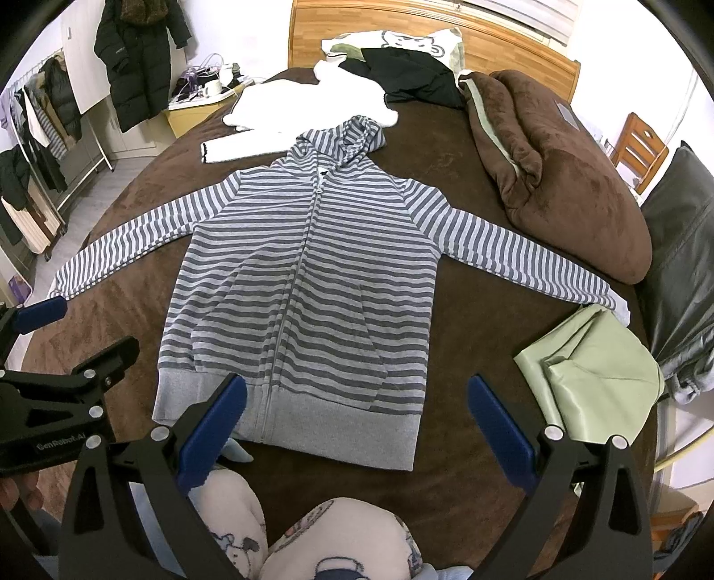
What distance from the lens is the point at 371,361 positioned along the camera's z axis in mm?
346

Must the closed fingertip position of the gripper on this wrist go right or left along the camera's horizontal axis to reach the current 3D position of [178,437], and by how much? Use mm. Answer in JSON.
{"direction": "left", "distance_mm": 58}

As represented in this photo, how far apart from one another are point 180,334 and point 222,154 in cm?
51.3

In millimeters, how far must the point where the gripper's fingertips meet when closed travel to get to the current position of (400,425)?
217

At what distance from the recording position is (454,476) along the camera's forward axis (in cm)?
27.7

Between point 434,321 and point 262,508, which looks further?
point 434,321

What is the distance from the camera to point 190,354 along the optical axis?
0.33 meters

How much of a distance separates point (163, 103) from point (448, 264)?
5.984 feet

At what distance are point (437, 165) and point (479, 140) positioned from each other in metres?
0.20

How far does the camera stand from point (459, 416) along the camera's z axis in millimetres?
321

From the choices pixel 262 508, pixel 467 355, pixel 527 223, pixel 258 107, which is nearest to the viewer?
pixel 262 508

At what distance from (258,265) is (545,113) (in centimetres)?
85.2

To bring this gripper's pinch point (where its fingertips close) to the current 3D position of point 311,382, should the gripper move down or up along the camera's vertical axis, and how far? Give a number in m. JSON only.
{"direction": "down", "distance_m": 0.068}

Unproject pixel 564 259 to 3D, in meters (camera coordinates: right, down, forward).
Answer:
(0.445, -0.079, 0.463)

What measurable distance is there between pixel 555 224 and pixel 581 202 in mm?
80

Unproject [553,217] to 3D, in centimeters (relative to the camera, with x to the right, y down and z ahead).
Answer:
(40.0, -16.2, 43.9)

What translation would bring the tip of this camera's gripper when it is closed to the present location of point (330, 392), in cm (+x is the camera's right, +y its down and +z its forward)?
(-3.2, 8.0, 19.1)

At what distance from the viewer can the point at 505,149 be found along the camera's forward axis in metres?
0.56

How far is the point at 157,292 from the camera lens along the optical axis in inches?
14.77

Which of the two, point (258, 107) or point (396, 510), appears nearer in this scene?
point (396, 510)

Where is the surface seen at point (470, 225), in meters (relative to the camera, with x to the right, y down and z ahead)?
(0.217, -0.135, 0.485)

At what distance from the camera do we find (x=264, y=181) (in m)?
0.52

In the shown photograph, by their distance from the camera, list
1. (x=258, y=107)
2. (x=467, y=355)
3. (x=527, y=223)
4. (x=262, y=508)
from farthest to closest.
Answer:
(x=258, y=107)
(x=527, y=223)
(x=467, y=355)
(x=262, y=508)

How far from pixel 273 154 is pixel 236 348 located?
0.52 meters

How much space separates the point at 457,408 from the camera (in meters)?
0.33

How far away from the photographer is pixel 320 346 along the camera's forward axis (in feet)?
1.15
